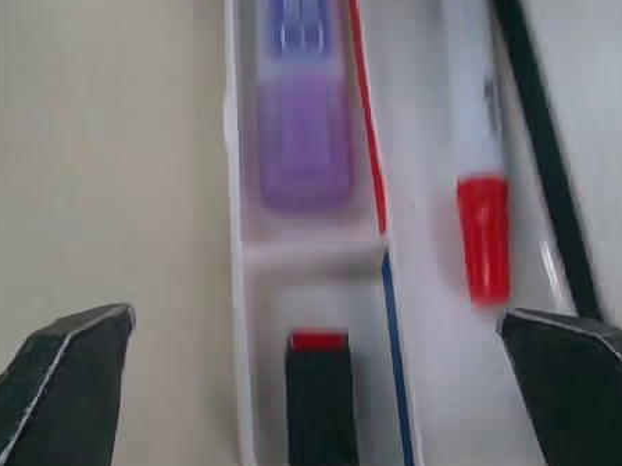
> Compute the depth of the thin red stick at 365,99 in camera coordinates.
Estimated at 16.5 centimeters.
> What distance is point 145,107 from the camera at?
Maybe 16.6 centimeters.
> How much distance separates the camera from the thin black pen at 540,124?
Close to 16.2 centimeters.
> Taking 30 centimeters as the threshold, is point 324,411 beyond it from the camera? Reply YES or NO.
NO.
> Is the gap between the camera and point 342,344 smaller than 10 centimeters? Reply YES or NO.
NO.
